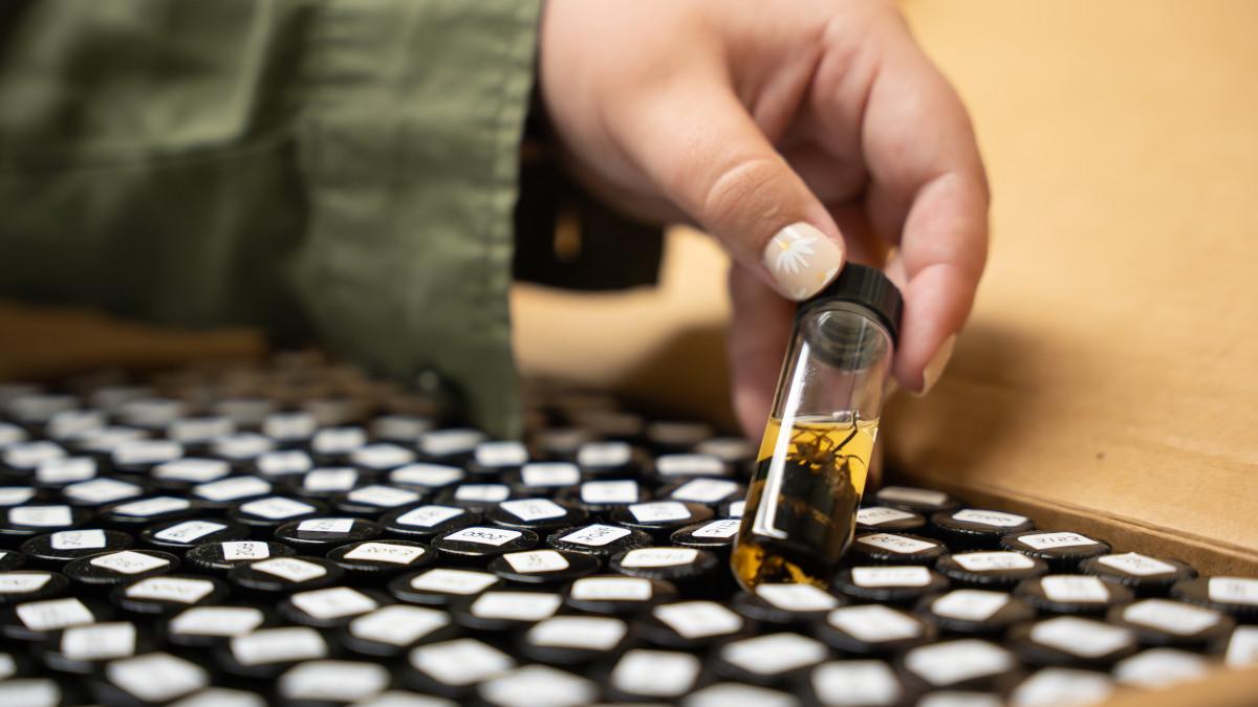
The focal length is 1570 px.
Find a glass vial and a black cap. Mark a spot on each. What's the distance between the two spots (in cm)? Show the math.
Glass vial: at (820, 433), depth ≈ 30.9 cm
Black cap: at (863, 294), depth ≈ 32.1 cm
Difference in the image plane ≈ 2.9 cm
Depth difference = 32.1 - 30.9 = 1.2 cm
Distance = sqrt(difference in the image plane^2 + depth difference^2) = sqrt(2.9^2 + 1.2^2) = 3.1 cm
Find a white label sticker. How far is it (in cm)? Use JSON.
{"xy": [957, 661], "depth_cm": 25.3}
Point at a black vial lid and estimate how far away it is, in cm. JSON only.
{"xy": [1071, 643], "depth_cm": 25.9}
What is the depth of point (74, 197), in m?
0.448
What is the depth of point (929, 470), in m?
0.371
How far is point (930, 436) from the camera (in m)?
0.382
